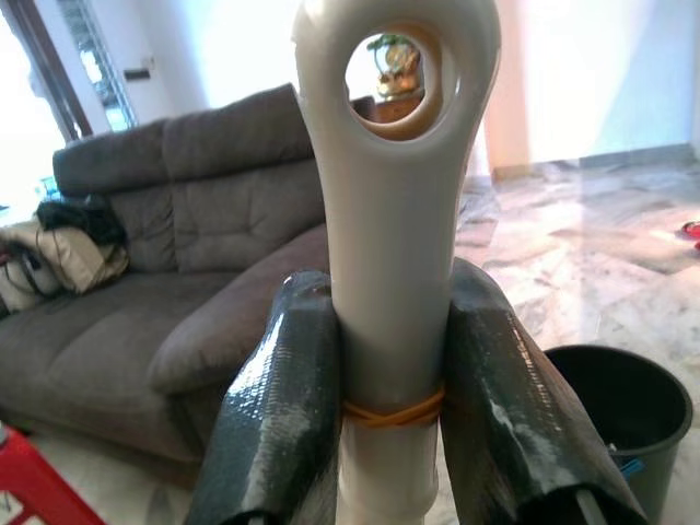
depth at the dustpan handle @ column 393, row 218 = 0.064 meters
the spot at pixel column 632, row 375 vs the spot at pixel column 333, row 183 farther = the spot at pixel column 632, row 375
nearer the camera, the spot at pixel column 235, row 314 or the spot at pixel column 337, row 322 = the spot at pixel column 337, row 322
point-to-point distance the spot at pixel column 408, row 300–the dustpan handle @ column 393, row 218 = 0.014 meters
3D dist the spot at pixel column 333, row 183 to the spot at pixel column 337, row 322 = 0.024 meters
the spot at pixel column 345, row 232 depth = 0.068 meters
